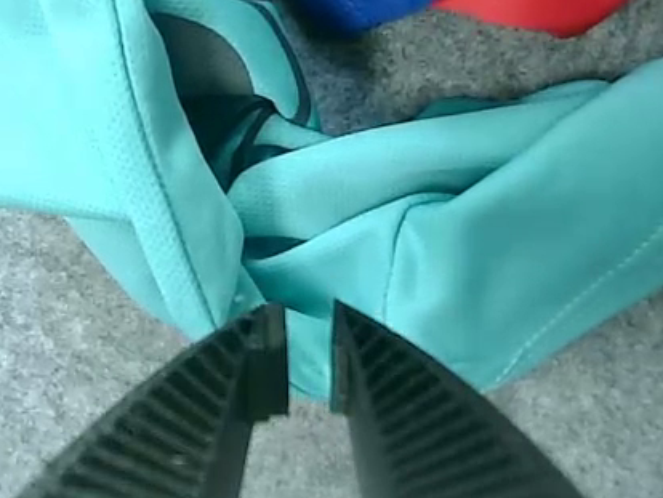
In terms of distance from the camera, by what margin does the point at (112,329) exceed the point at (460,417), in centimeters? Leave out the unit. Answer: 12.7
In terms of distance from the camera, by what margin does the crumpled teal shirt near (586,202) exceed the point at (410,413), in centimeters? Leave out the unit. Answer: 5.9
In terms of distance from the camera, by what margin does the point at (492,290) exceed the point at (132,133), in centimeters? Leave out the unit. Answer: 3.2
